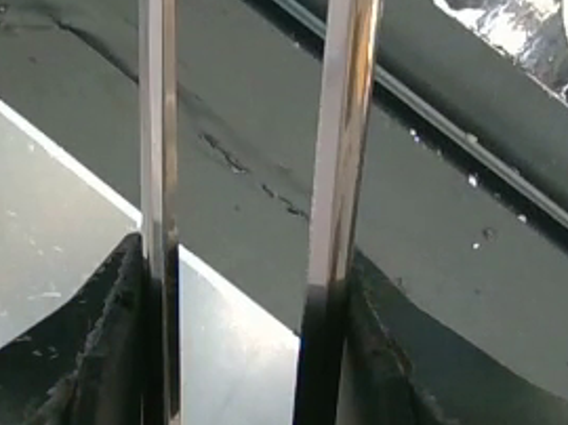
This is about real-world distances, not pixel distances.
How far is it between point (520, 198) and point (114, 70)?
16.6 cm

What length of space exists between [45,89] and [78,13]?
0.143 ft

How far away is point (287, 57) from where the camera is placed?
0.979 feet

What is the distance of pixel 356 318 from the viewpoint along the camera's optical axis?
10.3 cm

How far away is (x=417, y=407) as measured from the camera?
7.5 cm

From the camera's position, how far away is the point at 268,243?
34.9cm

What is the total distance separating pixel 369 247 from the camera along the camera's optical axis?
330mm

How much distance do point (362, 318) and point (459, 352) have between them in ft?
0.04

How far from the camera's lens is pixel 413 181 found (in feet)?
1.00

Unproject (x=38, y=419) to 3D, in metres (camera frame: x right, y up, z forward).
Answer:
(-0.020, -0.017, 0.068)

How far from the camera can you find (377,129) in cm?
30.0

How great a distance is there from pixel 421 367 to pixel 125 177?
288 mm

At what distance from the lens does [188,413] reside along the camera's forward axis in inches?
17.39

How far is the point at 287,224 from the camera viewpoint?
33.9 centimetres

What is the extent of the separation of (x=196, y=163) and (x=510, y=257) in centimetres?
12.9

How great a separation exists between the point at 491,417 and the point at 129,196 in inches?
12.14

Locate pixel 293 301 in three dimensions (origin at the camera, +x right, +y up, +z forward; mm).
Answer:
(4, -38, 362)

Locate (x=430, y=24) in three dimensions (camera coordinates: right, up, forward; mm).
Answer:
(51, 65, 283)
